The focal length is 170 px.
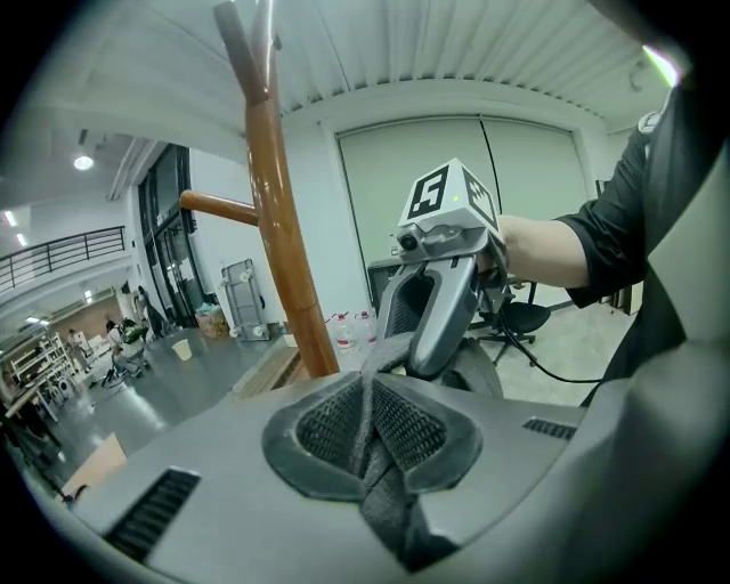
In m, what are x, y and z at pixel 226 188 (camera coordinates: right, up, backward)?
(-1.830, 1.341, -1.712)

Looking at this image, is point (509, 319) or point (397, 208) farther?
point (397, 208)

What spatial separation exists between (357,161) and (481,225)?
2102 mm

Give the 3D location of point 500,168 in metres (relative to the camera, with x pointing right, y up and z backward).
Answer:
(1.580, 1.432, -1.456)

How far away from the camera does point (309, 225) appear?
1.79 metres

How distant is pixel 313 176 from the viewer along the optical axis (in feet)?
5.34

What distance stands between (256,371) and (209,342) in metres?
1.42

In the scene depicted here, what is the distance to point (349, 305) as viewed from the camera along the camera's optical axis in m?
2.02

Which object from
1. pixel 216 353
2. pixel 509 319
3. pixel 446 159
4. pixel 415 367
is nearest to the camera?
pixel 415 367

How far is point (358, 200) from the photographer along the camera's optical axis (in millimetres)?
1824

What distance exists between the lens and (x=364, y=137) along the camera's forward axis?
158.0 centimetres

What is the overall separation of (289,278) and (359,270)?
69.76 inches

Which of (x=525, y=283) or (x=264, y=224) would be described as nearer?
(x=264, y=224)

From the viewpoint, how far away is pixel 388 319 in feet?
0.53

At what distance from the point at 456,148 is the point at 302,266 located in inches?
91.82

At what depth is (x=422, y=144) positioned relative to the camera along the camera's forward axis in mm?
1523

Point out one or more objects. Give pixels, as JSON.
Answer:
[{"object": "strap", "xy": [382, 502]}]

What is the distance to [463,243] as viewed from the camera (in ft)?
0.43
